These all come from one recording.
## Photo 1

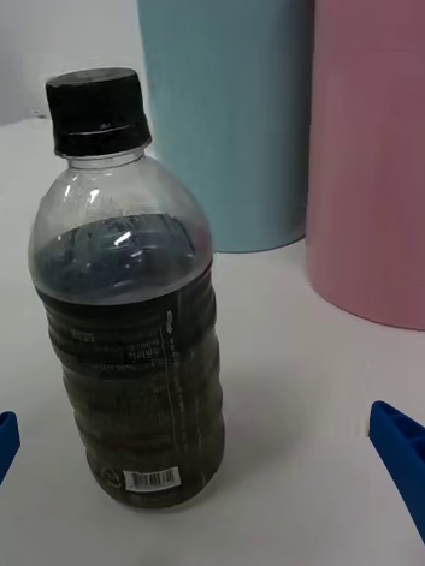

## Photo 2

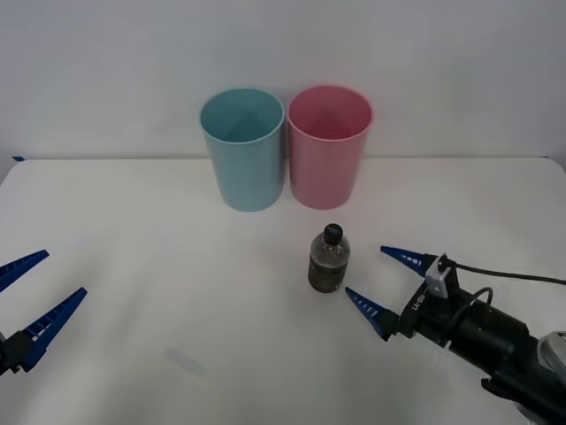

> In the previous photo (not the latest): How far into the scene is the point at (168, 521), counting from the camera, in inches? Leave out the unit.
8
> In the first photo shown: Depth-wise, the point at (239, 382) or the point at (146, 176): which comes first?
point at (146, 176)
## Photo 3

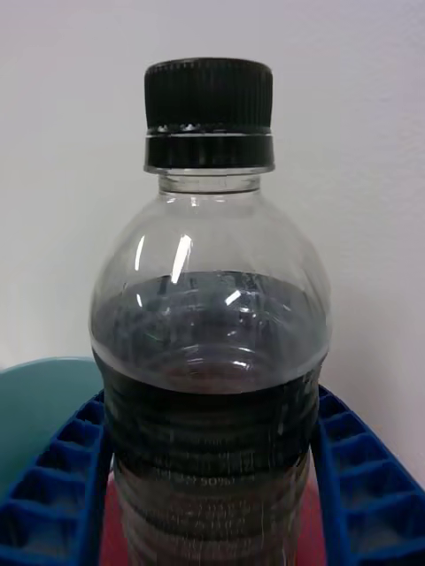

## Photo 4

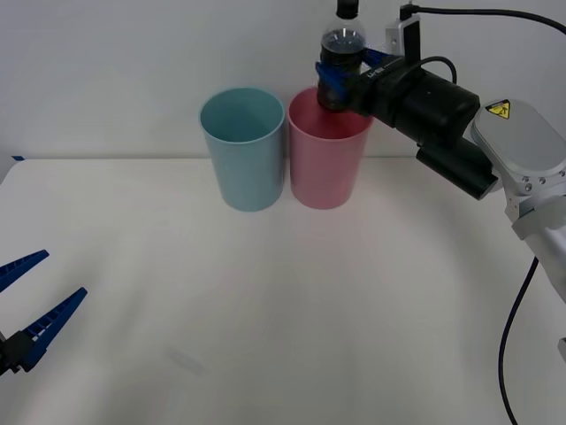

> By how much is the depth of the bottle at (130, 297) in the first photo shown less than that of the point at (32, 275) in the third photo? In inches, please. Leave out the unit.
10
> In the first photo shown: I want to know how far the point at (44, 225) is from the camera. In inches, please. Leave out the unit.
6
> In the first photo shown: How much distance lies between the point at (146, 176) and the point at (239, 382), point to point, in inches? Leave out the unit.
6
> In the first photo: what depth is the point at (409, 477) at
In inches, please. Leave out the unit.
5
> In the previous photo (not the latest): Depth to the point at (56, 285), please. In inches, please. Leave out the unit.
15
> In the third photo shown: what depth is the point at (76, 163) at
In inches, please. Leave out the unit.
12
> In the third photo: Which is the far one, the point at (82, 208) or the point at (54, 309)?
point at (54, 309)
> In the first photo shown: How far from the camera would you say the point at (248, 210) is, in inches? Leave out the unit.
15
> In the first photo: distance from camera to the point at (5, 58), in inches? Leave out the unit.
35
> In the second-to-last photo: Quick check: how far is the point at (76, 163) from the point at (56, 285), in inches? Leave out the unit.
6
